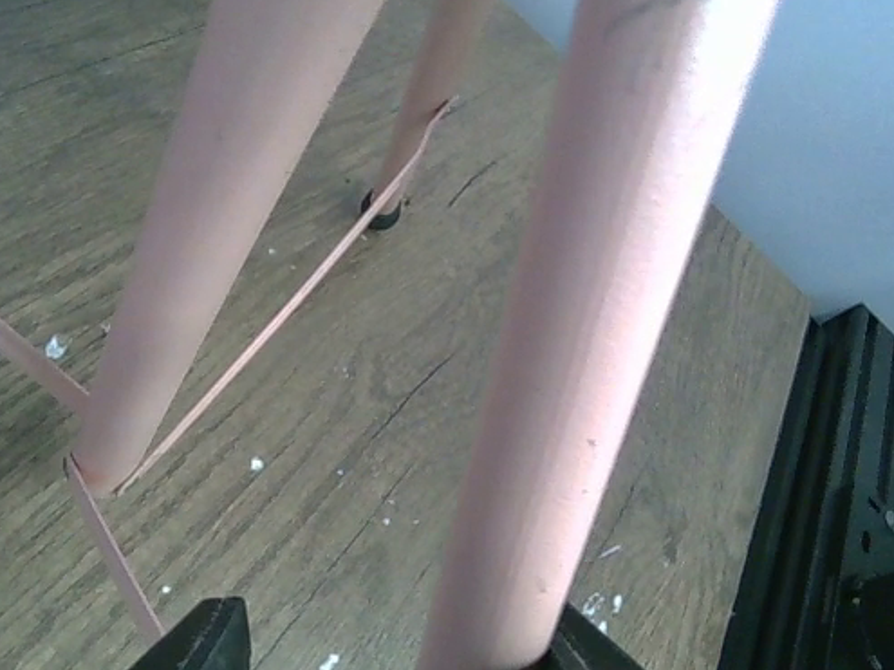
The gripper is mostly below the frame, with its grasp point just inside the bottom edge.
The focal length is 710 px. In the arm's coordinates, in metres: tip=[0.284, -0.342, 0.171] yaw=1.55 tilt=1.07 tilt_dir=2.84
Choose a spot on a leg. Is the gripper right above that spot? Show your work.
Leg: at (672, 20)
Going straight down, the gripper lands at: (382, 637)
Error right in the picture ≈ -0.014 m (measured parallel to the ground, though from here the point appears right of the landing spot)
Error up in the picture ≈ 0.024 m
Picture right, in the arm's axes = (cos(yaw), sin(yaw)) = (cos(1.55), sin(1.55)) = (0.021, 1.000)
Picture up, in the arm's axes = (-sin(yaw), cos(yaw)) = (-1.000, 0.021)
Move = error right · picture right + error up · picture up = -0.014 · (0.021, 1.000) + 0.024 · (-1.000, 0.021) = (-0.024, -0.013) m
Goal = tip + move = (0.284, -0.342) + (-0.024, -0.013) = (0.260, -0.355) m
Distance to move = √((-0.024)² + (-0.013)²) = 0.027 m
Lined up (within 0.02 m)? 0.027 ≥ 0.02, so no
